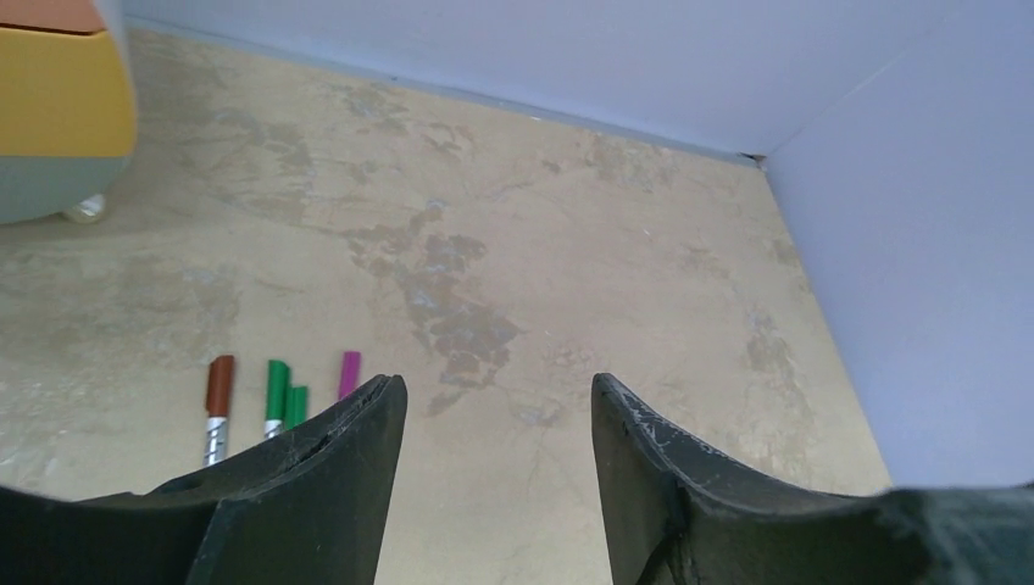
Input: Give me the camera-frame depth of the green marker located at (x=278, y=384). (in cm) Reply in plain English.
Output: Depth: 35.6 centimetres.
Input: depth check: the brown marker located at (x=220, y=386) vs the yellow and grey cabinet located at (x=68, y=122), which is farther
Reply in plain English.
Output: My answer is the brown marker.
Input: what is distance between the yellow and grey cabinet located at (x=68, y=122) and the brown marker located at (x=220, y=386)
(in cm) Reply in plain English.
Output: Just about 16.9 centimetres.
